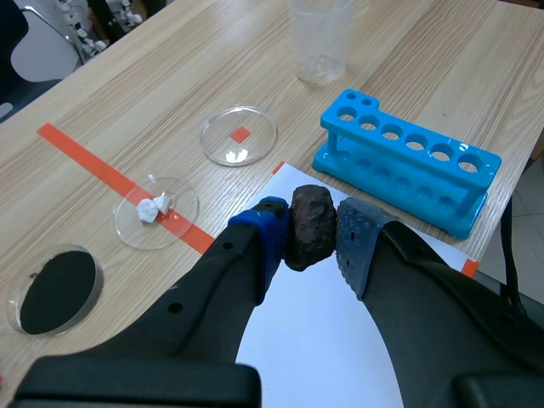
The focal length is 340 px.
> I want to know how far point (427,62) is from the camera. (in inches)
17.2
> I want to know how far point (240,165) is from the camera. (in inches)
14.9
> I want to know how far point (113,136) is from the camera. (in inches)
16.9
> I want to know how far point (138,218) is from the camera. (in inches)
13.7
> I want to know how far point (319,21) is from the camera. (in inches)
14.3
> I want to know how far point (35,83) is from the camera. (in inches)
39.0
